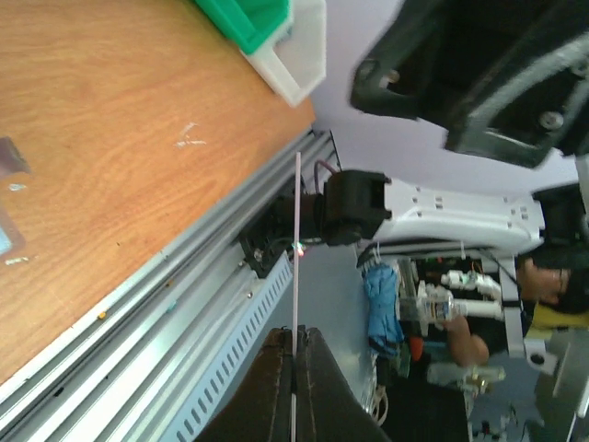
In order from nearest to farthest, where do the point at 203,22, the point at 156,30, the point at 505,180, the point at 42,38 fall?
the point at 42,38
the point at 156,30
the point at 203,22
the point at 505,180

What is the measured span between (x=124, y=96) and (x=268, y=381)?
0.303 metres

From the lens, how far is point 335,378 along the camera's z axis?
6.6 centimetres

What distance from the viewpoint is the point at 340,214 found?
1.384 ft

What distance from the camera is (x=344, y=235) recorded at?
1.411ft

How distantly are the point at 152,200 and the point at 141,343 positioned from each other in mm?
121

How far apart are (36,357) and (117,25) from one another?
10.29 inches

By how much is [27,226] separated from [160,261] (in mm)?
118

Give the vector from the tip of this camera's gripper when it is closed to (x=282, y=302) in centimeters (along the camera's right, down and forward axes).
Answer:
(-1.4, 8.2, 40.3)

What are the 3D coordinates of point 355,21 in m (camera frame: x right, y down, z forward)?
(0.112, -0.345, 0.627)

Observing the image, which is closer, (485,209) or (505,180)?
(485,209)

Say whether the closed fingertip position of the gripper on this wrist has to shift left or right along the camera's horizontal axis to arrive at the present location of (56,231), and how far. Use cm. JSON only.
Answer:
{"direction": "left", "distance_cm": 15.9}

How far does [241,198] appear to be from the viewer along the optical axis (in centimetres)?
44.6

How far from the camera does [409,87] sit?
17.3 cm

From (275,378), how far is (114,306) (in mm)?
261

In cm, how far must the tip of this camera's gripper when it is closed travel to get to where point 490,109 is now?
9.1

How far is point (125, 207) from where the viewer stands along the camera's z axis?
0.957 feet

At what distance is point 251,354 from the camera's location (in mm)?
421

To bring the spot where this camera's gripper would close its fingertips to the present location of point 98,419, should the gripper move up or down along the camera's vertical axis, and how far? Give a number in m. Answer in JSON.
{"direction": "down", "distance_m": 0.109}

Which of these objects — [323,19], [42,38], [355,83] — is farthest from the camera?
[323,19]

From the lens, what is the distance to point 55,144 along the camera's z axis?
0.805 feet

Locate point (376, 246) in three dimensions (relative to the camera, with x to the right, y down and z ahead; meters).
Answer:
(0.196, 0.064, 0.831)

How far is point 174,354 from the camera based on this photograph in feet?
1.057

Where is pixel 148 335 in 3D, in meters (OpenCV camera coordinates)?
(-0.121, 0.099, 0.303)

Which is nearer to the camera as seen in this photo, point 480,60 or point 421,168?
point 480,60

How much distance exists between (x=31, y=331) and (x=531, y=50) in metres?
0.288
